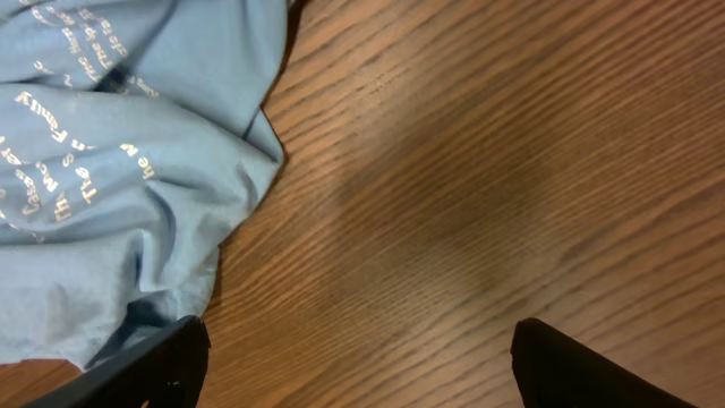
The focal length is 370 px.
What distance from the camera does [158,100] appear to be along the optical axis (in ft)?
0.613

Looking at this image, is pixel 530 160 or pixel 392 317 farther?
pixel 392 317

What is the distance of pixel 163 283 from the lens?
0.203 m

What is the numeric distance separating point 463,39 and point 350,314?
15.8 centimetres

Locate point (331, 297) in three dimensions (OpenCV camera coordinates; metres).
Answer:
(-0.016, 0.055, 0.214)

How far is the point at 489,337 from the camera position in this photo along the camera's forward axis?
0.206 m

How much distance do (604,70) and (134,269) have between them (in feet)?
0.848

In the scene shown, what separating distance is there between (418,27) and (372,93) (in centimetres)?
3.7

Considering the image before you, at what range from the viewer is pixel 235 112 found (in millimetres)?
194

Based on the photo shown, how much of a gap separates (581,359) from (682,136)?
0.520 ft

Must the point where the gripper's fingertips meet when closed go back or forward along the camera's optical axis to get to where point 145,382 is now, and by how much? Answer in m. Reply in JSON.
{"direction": "back", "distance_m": 0.026}

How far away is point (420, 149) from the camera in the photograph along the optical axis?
0.187 m

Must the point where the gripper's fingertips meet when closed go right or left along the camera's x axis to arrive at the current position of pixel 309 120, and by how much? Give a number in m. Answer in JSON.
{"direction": "left", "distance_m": 0.025}

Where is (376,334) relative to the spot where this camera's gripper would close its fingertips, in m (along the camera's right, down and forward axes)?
(0.010, 0.043, 0.121)

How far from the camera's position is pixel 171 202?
0.632 feet

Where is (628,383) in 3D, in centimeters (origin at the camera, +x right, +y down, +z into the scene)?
(4.5, 3.0, 6.0)

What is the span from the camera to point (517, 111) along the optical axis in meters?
0.176

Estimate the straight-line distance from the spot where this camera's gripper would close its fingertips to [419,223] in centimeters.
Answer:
10.9

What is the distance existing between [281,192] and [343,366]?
11.4 centimetres

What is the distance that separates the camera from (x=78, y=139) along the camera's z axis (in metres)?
0.187

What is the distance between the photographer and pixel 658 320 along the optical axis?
19.1 centimetres

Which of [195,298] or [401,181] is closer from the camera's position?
[401,181]

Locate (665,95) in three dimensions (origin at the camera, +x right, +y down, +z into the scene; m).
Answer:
(0.139, -0.049, 0.166)

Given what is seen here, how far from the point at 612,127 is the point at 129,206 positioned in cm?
24.6
